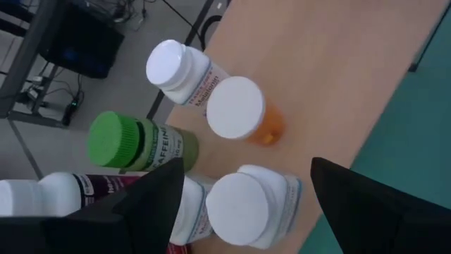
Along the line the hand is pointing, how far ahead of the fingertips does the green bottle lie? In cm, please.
Approximately 6.3 cm
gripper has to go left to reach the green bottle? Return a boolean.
True
